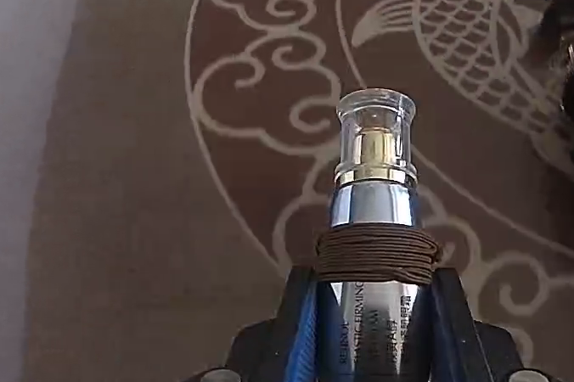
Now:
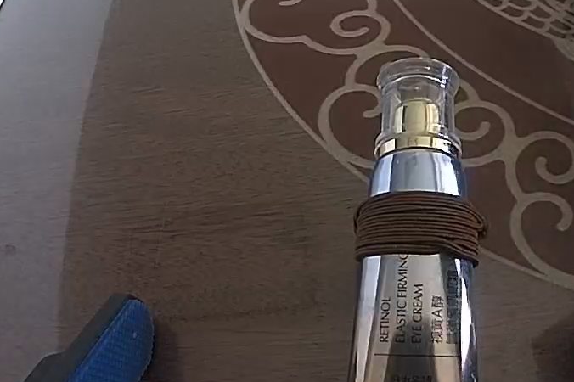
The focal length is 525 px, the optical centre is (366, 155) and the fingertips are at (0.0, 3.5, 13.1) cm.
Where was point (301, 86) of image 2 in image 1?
[255, 193]
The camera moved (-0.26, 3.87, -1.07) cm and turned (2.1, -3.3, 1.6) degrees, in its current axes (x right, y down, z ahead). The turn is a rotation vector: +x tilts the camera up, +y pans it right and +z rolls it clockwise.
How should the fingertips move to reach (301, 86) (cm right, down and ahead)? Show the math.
Match in image 1: (255, 193)
Lens distortion: small
With the camera's turn undone = (255, 193) rotated by (-2.1, 3.3, -1.6) degrees = (287, 215)
Disparity in y = 215 - 86 = 129 px
Pixels from centre = 215 - 155 = 60 px
Depth = (focal length × move down - pixels from centre × move ahead) / disparity = (525 × 3.87 - 60 × (-1.07)) / 129 = (2031.75 - (-64.2)) / 129 = 2095.95 / 129 = 16.2 cm
Right of the camera = (x - centre x) × depth / focal length = (301 - 366) × 16.2 / 525 = -2.0 cm
Down from the camera = (y - centre y) × depth / focal length = (86 - 155) × 16.2 / 525 = -2.1 cm
Offset = (right, down, depth) - fingertips = (-2.0, -2.1, 16.2) - (0.0, 3.5, 13.1) = (-2.0, -5.6, 3.1) cm
If I closed now, would that point be between the fingertips? no
